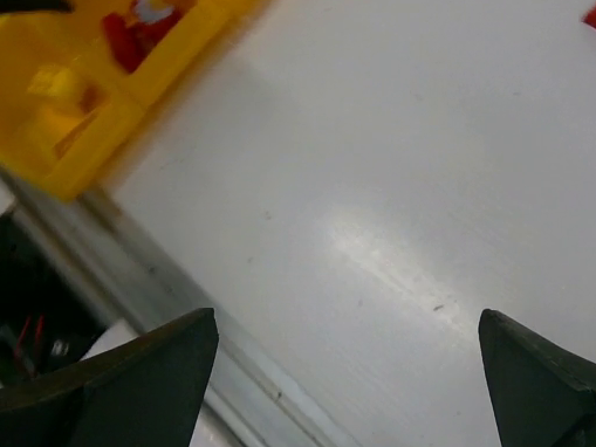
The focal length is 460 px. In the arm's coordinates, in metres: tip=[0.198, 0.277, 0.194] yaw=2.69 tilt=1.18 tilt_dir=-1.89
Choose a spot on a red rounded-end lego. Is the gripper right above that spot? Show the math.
Red rounded-end lego: at (128, 54)
Spot straight below the gripper: (436, 362)
Offset right in the picture ≈ -0.294 m
Offset up in the picture ≈ 0.305 m
Picture right, in the arm's axes = (cos(yaw), sin(yaw)) = (cos(2.69), sin(2.69)) = (-0.900, 0.436)
Picture up, in the arm's axes = (-sin(yaw), cos(yaw)) = (-0.436, -0.900)
Move = offset right × picture right + offset up × picture up = -0.294 × (-0.900, 0.436) + 0.305 × (-0.436, -0.900) = (0.132, -0.403) m
New position = tip + move = (0.198, 0.277) + (0.132, -0.403) = (0.330, -0.126) m
Distance to move = √(0.132² + (-0.403)²) = 0.424 m
Lined up (within 0.02 m)? 0.424 ≥ 0.02, so no
